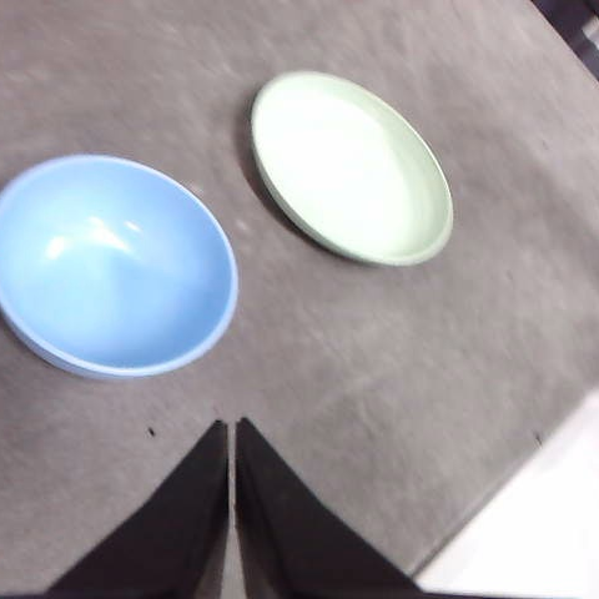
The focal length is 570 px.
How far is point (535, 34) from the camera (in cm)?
87.6
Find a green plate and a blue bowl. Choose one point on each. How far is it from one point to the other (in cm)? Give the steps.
Green plate: at (351, 166), depth ~ 51.7 cm
Blue bowl: at (112, 265), depth ~ 35.3 cm
Gap in the image plane ~ 20.8 cm
Depth gap = 51.7 - 35.3 = 16.4 cm
Distance = sqrt(gap in the image plane**2 + depth gap**2) = sqrt(20.8**2 + 16.4**2) = 26.5 cm
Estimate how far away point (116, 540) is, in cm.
7.7
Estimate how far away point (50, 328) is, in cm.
31.5
